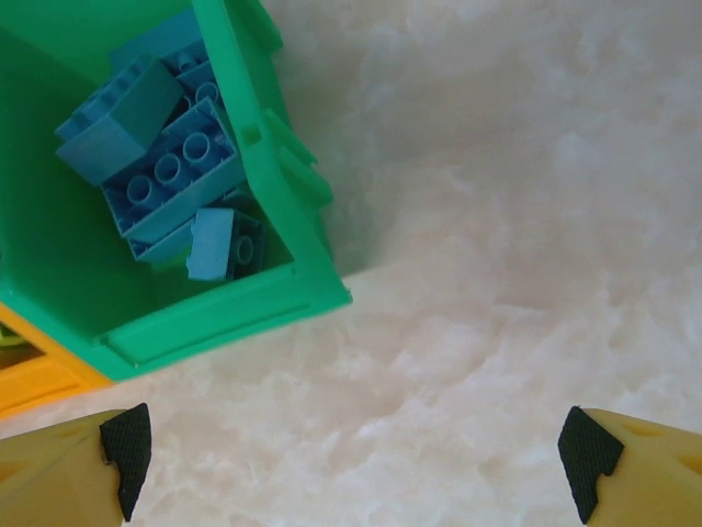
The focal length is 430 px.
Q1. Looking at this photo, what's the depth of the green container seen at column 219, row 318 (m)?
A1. Its depth is about 0.179 meters.

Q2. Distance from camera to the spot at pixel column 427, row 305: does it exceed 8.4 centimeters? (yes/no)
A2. yes

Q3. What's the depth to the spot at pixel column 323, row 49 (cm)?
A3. I'd estimate 22.2 centimeters.

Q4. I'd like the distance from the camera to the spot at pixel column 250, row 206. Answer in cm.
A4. I'd say 21.1 centimeters.

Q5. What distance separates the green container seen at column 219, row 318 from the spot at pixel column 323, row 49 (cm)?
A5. Looks like 14.6 centimeters.

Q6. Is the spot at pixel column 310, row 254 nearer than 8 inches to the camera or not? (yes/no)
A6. yes

